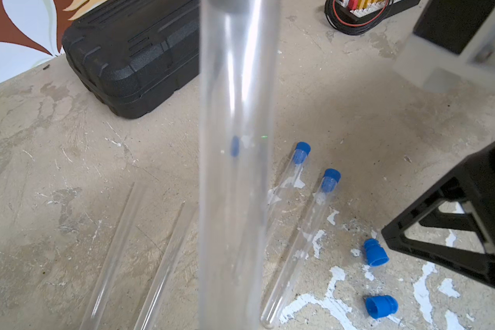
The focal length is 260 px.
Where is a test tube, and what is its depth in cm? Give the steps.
Location: (282, 292)
Opposite edges: (265, 327), (337, 171)
Span in pixels = √((337 - 265)² + (327 - 171)²) = 172 px
Real span ≈ 16.0 cm
Depth = focal length · real span / span in pixels = 260 · 16.0 / 172 = 24.2 cm
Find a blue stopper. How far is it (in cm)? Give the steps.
Location: (381, 305)
Opposite edges: (366, 309), (397, 302)
Span in pixels = √((397 - 366)² + (309 - 302)²) = 32 px
Real span ≈ 2.5 cm
Depth = focal length · real span / span in pixels = 260 · 2.5 / 32 = 20.3 cm
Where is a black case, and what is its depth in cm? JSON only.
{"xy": [131, 43], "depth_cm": 30.3}
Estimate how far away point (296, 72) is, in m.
0.365
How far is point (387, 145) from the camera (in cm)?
30.0
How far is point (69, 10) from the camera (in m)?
0.404
